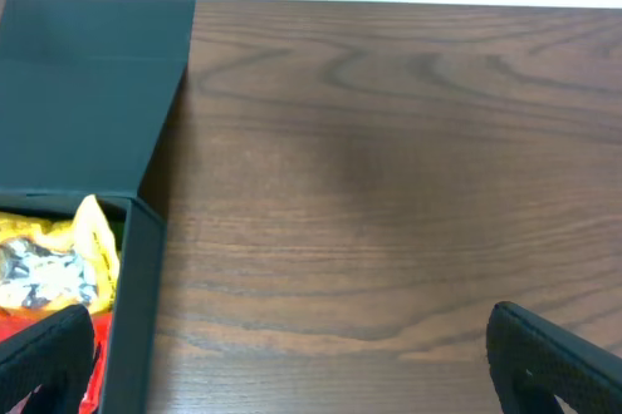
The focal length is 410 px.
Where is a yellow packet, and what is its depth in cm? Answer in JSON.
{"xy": [34, 265], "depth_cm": 28.9}
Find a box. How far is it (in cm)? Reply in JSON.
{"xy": [38, 137], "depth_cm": 31.5}
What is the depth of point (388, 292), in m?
0.337
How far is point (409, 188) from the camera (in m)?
0.366
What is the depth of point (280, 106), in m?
0.391
